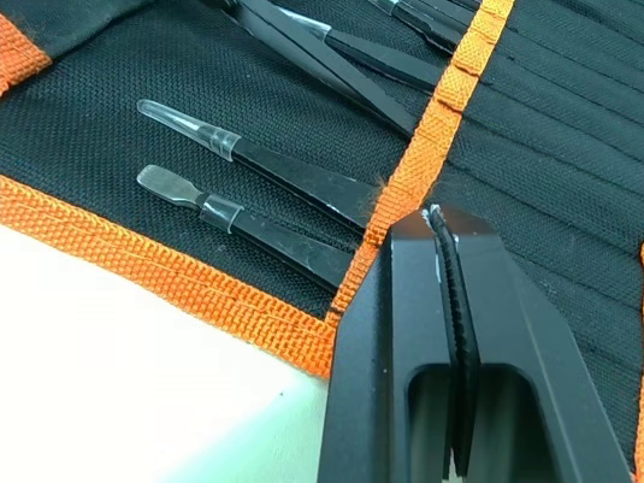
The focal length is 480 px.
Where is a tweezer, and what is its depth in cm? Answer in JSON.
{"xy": [317, 260], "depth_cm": 10.2}
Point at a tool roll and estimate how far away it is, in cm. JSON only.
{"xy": [549, 134], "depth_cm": 13.3}
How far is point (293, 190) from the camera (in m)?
0.108
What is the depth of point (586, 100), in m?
0.148
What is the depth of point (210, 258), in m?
0.098
